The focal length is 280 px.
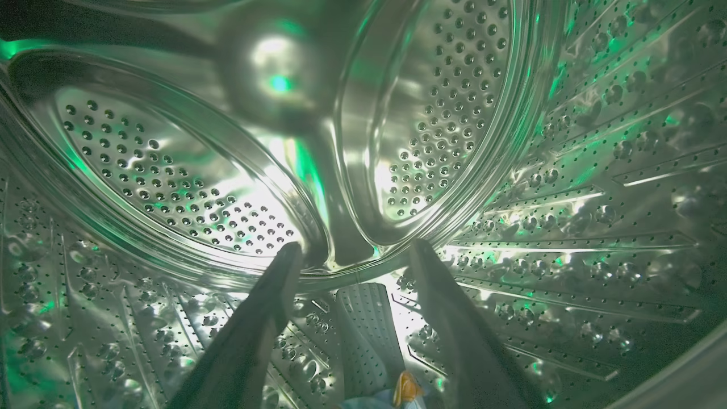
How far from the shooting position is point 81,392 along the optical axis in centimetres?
17.7

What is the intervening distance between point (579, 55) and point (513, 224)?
5.64 inches

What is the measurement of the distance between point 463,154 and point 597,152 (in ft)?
0.34

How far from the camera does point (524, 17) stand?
0.698 ft

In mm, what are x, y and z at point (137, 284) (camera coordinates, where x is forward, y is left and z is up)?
(260, 213, -84)

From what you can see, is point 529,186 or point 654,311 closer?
point 654,311

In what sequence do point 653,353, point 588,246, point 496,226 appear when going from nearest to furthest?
point 653,353 → point 588,246 → point 496,226

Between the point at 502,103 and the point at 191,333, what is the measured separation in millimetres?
358

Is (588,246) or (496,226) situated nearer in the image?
(588,246)

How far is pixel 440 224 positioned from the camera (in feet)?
0.98

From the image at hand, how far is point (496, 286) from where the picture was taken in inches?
9.56

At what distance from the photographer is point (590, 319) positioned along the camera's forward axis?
0.17 metres

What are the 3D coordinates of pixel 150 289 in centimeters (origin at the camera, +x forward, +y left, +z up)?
(26.6, 20.5, -9.0)

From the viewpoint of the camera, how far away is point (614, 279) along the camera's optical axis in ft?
0.56

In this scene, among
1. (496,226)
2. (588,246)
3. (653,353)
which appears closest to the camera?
(653,353)

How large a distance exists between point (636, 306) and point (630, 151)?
9.7 centimetres

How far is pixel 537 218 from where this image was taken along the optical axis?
0.754 ft

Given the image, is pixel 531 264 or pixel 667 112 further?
pixel 531 264

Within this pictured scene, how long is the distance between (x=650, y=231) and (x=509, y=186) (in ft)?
0.38

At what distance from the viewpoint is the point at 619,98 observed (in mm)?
181

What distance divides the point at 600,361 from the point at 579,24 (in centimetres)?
23.1

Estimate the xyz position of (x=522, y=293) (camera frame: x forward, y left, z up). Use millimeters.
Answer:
(221, -129, -78)

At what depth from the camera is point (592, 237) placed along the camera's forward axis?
7.40 inches
